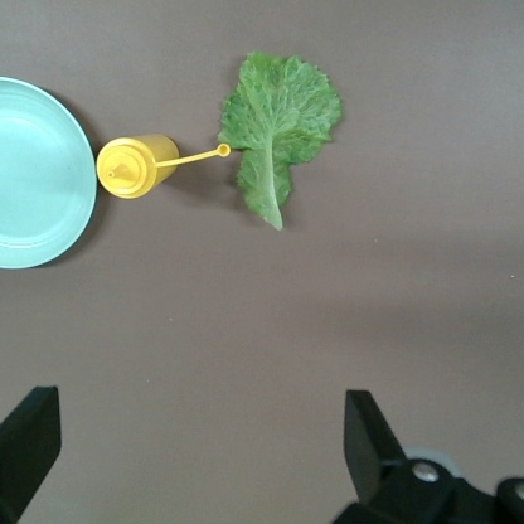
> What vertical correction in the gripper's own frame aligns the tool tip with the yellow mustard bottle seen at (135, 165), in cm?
The up/down offset of the yellow mustard bottle seen at (135, 165) from the tool axis, in the end effector's frame, is 7.9 cm up.
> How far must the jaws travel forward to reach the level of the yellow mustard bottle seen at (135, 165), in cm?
Along where the gripper points, the separation between its tips and the yellow mustard bottle seen at (135, 165) is 21.5 cm.
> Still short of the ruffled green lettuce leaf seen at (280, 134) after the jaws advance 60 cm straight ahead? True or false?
False
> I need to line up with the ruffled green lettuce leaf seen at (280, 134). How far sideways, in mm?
Measured left/right from the fingertips, the ruffled green lettuce leaf seen at (280, 134) sits 55 mm to the right.
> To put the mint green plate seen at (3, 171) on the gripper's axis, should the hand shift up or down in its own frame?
To aim directly at the mint green plate seen at (3, 171), the end effector must shift, in its own frame, up.
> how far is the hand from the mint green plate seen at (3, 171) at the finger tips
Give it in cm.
Right now, the mint green plate seen at (3, 171) is 44.5 cm from the gripper tips.
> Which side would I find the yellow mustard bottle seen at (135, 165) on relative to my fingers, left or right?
Aligning the TCP with the yellow mustard bottle seen at (135, 165) requires a shift to the left.
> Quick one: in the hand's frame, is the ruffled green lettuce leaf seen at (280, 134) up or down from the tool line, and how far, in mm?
The TCP, moving up or down in gripper coordinates to center on the ruffled green lettuce leaf seen at (280, 134), needs to go 111 mm up.
